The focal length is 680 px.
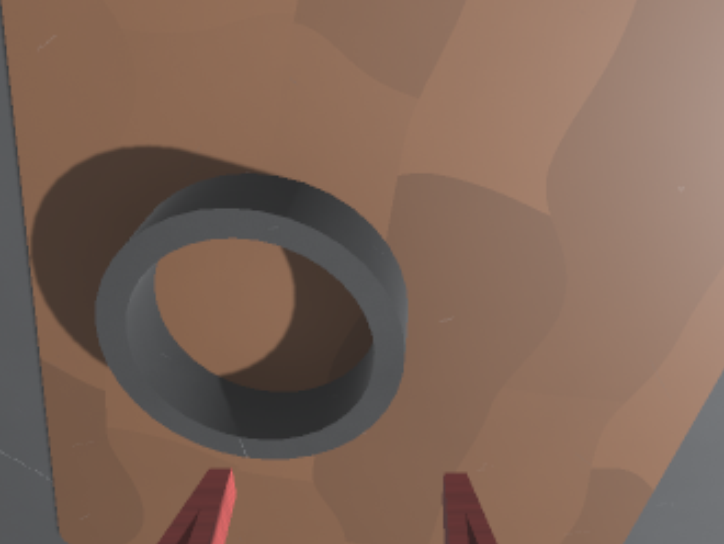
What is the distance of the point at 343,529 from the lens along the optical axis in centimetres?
28.3

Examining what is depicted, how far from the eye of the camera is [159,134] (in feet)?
0.657

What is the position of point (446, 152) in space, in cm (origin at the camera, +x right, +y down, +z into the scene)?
(2.4, -3.4, 19.4)

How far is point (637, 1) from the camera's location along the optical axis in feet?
0.552

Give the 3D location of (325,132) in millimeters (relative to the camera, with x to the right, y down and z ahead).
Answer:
(-10, -40, 195)

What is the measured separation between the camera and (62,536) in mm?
303

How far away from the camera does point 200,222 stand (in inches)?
7.33

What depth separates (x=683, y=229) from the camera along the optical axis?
198 mm

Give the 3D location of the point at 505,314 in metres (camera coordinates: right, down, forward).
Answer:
(0.047, 0.014, 0.220)

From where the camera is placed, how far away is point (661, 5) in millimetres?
168

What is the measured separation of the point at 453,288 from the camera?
0.217 meters

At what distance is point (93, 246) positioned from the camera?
22.3cm
